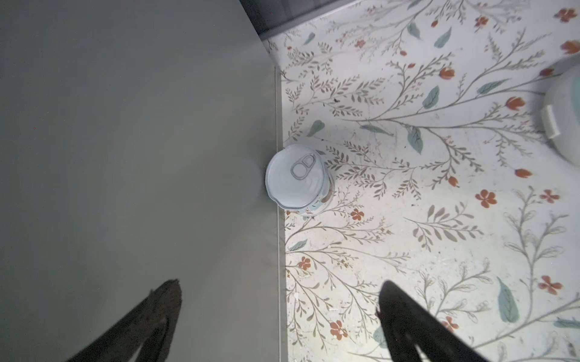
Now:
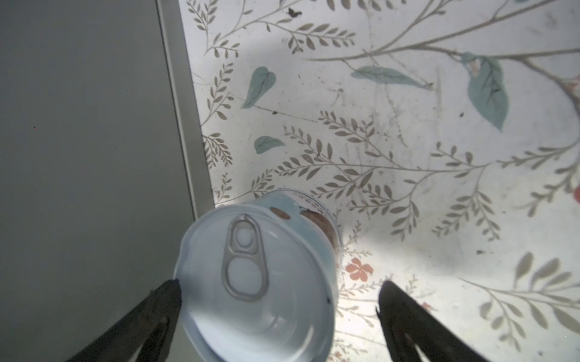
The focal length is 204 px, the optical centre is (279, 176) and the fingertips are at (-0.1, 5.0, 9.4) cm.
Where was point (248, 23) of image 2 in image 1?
[314, 101]
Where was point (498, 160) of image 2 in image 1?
[419, 166]
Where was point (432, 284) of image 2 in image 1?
[391, 221]
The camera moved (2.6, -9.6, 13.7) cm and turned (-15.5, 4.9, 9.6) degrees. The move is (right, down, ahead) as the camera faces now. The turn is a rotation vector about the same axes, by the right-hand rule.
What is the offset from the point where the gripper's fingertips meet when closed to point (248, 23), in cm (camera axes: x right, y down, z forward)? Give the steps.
Same point in image 1: (314, 101)
Lens distortion: small, but non-square pixels can throw off triangulation
Estimated depth: about 14.7 cm
Right of the camera: about -2.2 cm
Down from the camera: about -10.4 cm
Offset = (right, down, depth) - fingertips = (-2.2, -10.4, 14.7) - (-0.1, 5.0, 9.4) = (-2.1, -15.4, 5.3) cm
Between the fingers? no
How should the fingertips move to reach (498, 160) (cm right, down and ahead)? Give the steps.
Same point in image 1: (419, 166)
Lens distortion: small
With the camera's turn undone = (419, 166) rotated by (15.5, -4.9, -9.6) degrees = (395, 88)
Parallax in x = 395 - 498 = -103 px
Pixels from centre = 395 - 279 = 116 px
Depth = (focal length * move right - pixels from centre * move ahead) / parallax = (204 * 2.6 - 116 * 13.7) / (-103) = (530.4 - 1589.2) / (-103) = -1058.8 / (-103) = 10.3 cm
Right of the camera = (x - centre x) * depth / focal length = (498 - 279) * 10.3 / 204 = 11.1 cm
Down from the camera = (y - centre y) * depth / focal length = (160 - 176) * 10.3 / 204 = -0.8 cm
Offset = (right, down, depth) - fingertips = (11.1, -0.8, 10.3) - (-0.1, 5.0, 9.4) = (11.2, -5.8, 0.9) cm
Between the fingers? no
